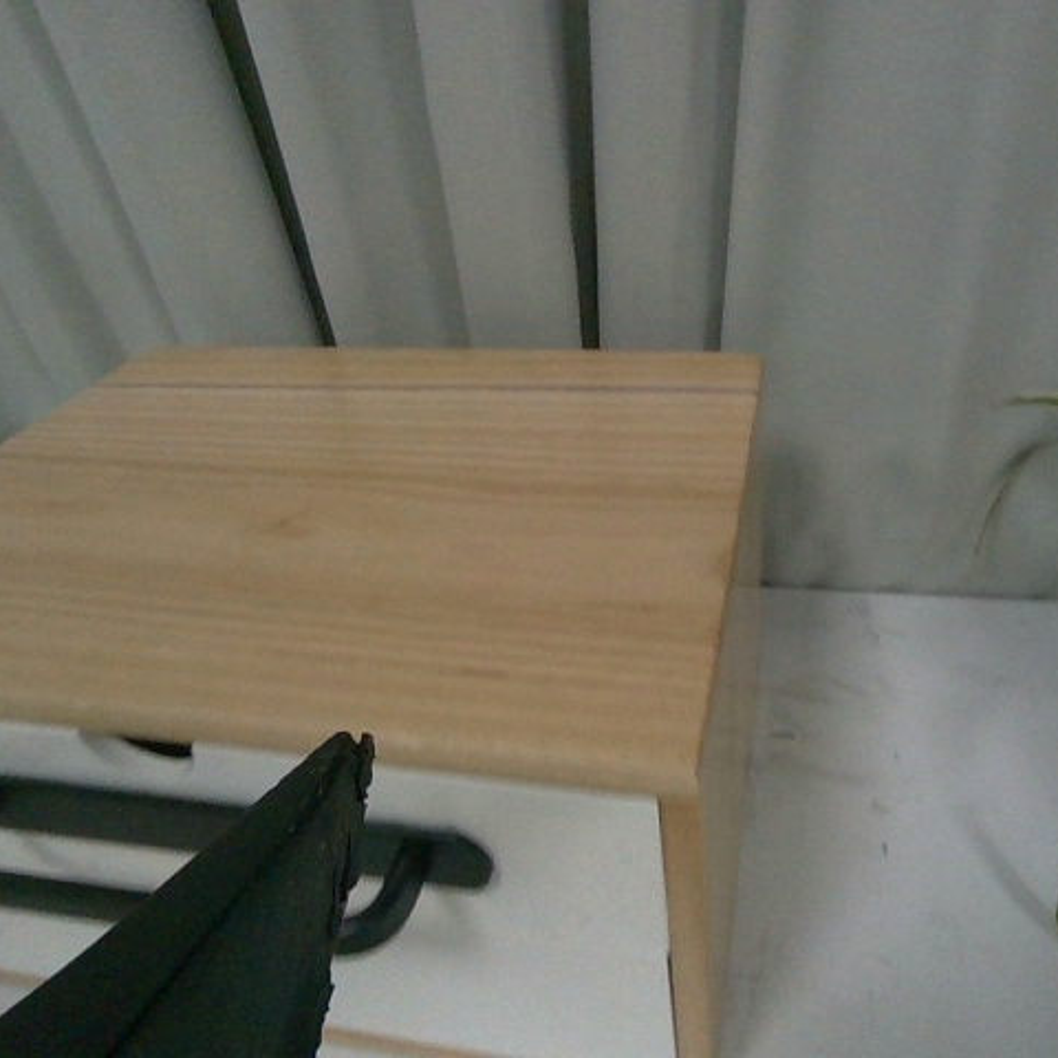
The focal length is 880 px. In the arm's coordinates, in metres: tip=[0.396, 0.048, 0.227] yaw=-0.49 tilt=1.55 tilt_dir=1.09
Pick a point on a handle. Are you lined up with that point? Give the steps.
Handle: at (42, 827)
Where the gripper would land if lowered straight down: below the image
Error right in the image ≈ -0.210 m
Error up in the image ≈ 0.122 m
Image right, in the arm's axes = (cos(yaw), sin(yaw)) = (cos(-0.49), sin(-0.49)) = (0.882, -0.471)
Image up, in the arm's axes = (-sin(yaw), cos(yaw)) = (0.471, 0.882)
Move = error right * image right + error up * image up = -0.210 * (0.882, -0.471) + 0.122 * (0.471, 0.882) = (-0.128, 0.207) m
Goal = tip + move = (0.396, 0.048) + (-0.128, 0.207) = (0.268, 0.255) m
Distance to move = sqrt((-0.128)^2 + 0.207^2) = 0.243 m
Lined up (within 0.02 m)? 0.243 >= 0.02, so no
